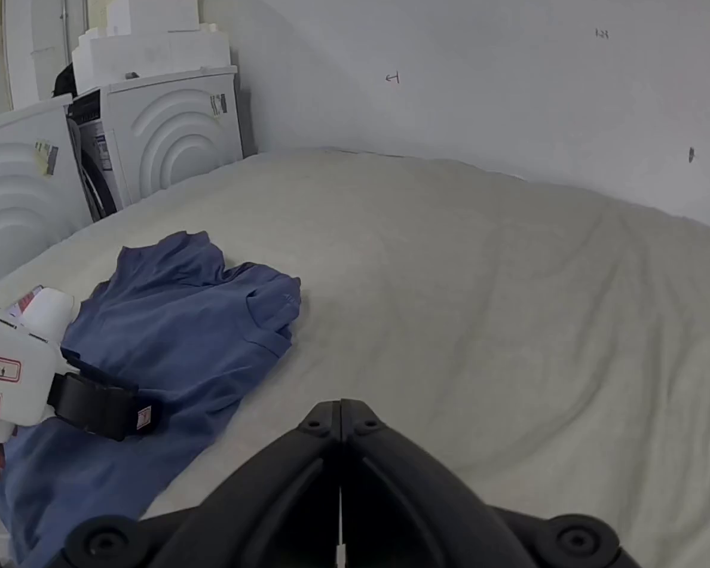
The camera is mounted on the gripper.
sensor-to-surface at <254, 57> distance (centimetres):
112
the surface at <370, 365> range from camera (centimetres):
31
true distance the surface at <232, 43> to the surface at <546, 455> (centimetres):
160
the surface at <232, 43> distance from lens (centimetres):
112
